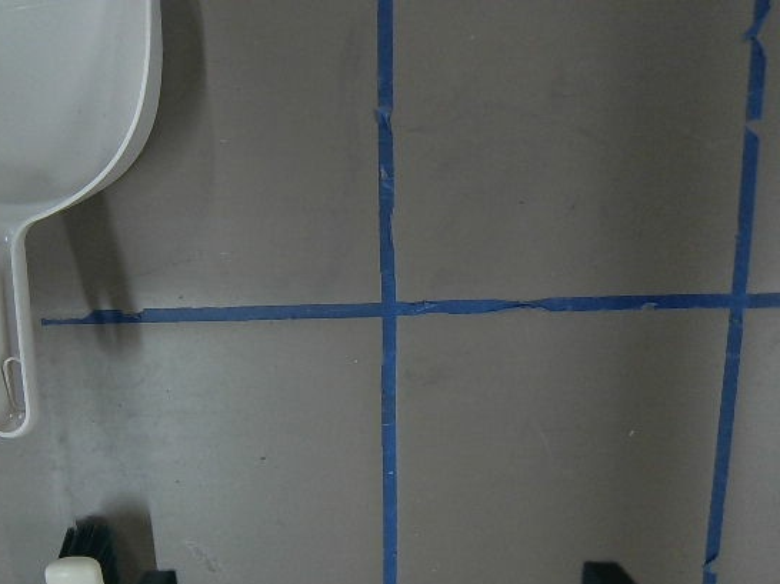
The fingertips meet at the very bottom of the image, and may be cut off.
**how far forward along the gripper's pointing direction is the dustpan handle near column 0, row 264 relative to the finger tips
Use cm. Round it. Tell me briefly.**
About 25 cm.

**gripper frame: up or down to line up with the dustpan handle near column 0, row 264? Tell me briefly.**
Go up.

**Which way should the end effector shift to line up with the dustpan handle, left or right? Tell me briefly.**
Left, as far as I can tell.

